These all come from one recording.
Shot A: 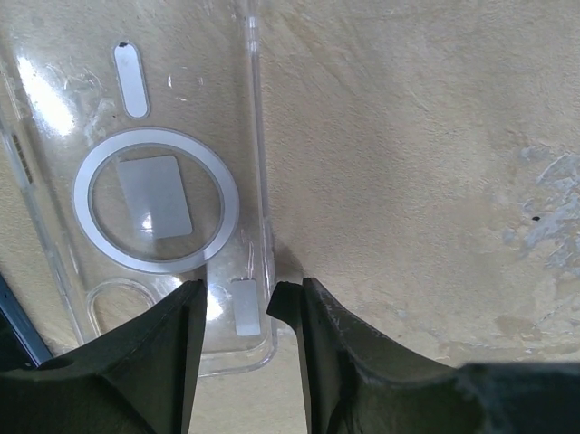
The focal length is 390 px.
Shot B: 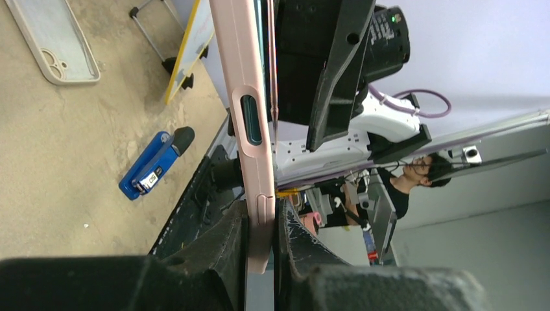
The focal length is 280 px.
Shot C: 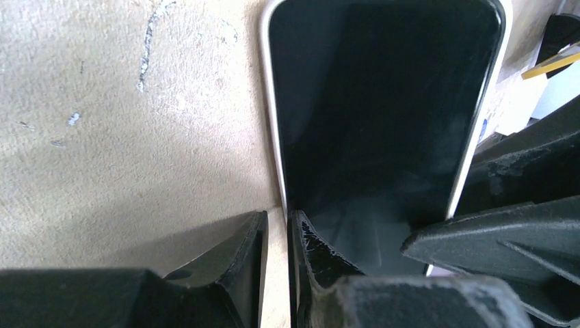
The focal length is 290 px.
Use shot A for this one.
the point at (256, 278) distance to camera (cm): 15.3
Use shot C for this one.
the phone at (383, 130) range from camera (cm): 13.0
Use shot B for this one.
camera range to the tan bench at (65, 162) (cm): 31.9
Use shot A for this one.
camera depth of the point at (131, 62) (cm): 11.1
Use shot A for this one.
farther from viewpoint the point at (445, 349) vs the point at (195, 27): point at (445, 349)
